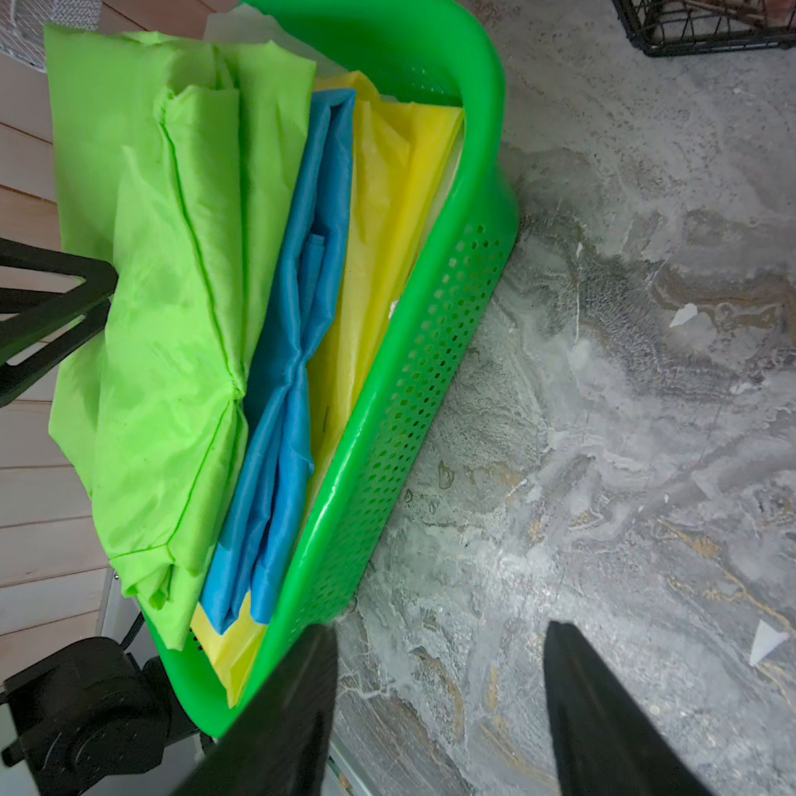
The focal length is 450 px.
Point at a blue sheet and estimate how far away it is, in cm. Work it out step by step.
Position in the image: (287, 387)
Edges: (239, 618), (352, 92)
Size in pixels = √((352 - 239)² + (618 - 92)²) = 538 px
Real size ≈ 23.5 cm
Distance from the camera = focal length · real size / size in pixels = 450 · 23.5 / 538 = 19.7 cm
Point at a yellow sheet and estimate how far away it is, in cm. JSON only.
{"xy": [383, 206], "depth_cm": 19.3}
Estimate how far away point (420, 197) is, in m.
0.191
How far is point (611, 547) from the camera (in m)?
0.223
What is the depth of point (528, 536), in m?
0.251
